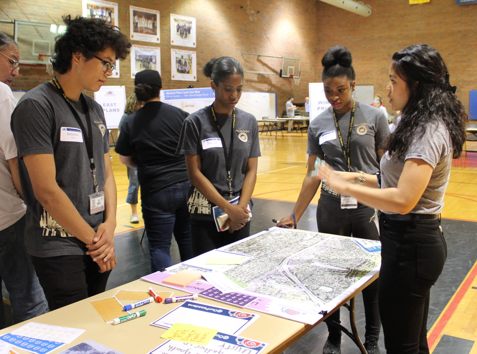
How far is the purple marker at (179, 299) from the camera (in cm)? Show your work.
Opposite edges: (164, 301), (198, 296)
Actual span parallel to the image plane: about 11.1 cm
Span in pixels = sqrt((198 - 164)^2 + (301 - 296)^2) = 34 px
Focal length: about 400 px
Depth = focal length * actual span / span in pixels = 400 * 11.1 / 34 = 130.6 cm
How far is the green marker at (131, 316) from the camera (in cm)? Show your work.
Opposite edges: (112, 322), (146, 312)
Actual span parallel to the image plane: about 10.4 cm
Span in pixels = sqrt((146 - 112)^2 + (322 - 312)^2) = 35 px
Depth = focal length * actual span / span in pixels = 400 * 10.4 / 35 = 118.9 cm
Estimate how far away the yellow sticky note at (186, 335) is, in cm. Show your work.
Opposite edges: (160, 336), (218, 330)
Actual span parallel to the image plane: about 15.5 cm
Span in pixels = sqrt((218 - 160)^2 + (336 - 330)^2) = 58 px
Depth = focal length * actual span / span in pixels = 400 * 15.5 / 58 = 106.9 cm
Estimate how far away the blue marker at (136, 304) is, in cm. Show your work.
Opposite edges: (123, 309), (154, 298)
Actual span parallel to the image plane: about 10.2 cm
Span in pixels = sqrt((154 - 123)^2 + (309 - 298)^2) = 33 px
Depth = focal length * actual span / span in pixels = 400 * 10.2 / 33 = 123.6 cm
